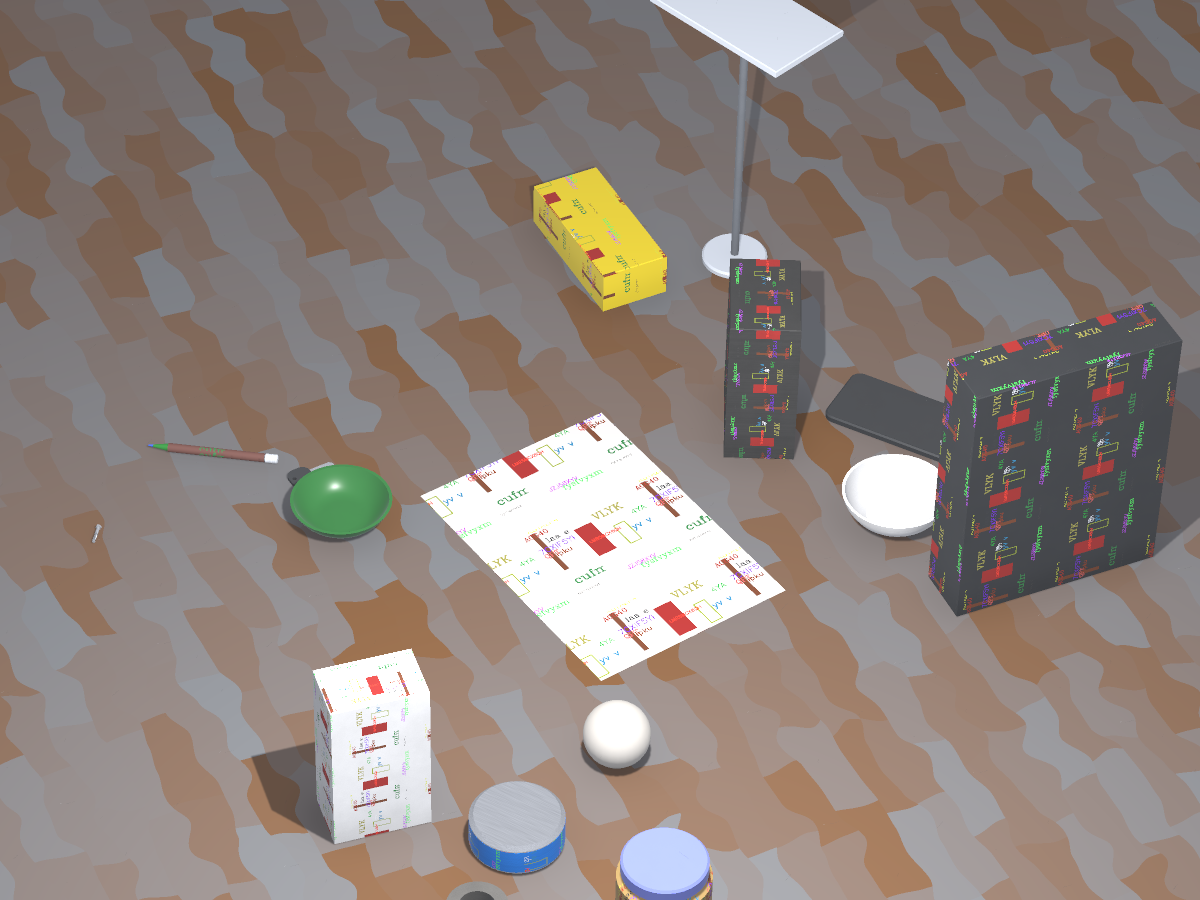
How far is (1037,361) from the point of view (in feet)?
13.649

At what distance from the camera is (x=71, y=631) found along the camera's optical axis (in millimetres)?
4271

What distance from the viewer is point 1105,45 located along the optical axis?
4.947 meters

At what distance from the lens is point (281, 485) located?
4.421 m

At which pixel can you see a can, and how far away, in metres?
(516, 827), 4.054 metres

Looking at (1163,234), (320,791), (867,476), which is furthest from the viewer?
(1163,234)

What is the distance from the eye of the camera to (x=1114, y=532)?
432.2 centimetres

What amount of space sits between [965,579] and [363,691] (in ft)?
2.017

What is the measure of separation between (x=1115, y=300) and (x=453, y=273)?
0.661m

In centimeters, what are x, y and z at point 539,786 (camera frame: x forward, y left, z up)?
(409.1, 5.3, -29.6)

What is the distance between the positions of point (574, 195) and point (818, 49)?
14.06 inches

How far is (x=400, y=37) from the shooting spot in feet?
16.191

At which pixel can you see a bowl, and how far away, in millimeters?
(892,494), 4421 millimeters

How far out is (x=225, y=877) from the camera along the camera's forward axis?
4.052 meters

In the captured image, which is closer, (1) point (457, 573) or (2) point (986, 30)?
(1) point (457, 573)

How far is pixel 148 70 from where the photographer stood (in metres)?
4.886

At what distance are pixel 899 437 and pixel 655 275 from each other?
1.039 ft

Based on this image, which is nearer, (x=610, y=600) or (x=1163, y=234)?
(x=610, y=600)

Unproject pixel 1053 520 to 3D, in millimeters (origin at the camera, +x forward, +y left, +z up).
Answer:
(4274, -416, -65)
